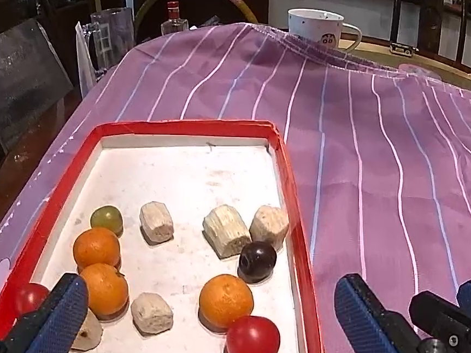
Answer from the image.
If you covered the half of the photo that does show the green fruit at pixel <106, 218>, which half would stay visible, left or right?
Right

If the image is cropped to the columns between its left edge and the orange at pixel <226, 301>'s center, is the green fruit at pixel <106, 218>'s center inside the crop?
Yes

